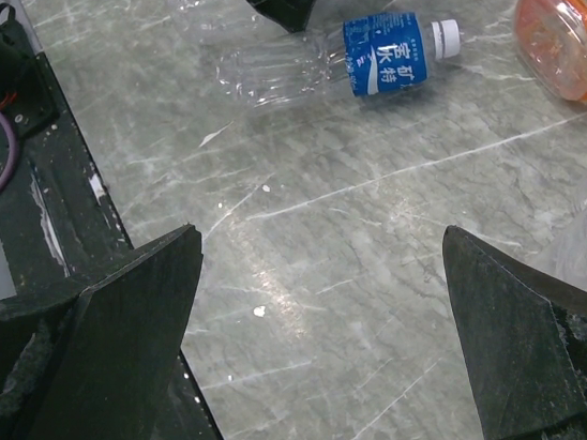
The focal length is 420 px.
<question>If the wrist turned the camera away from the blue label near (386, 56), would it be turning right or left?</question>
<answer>left</answer>
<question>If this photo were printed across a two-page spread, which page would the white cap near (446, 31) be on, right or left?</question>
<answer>right</answer>
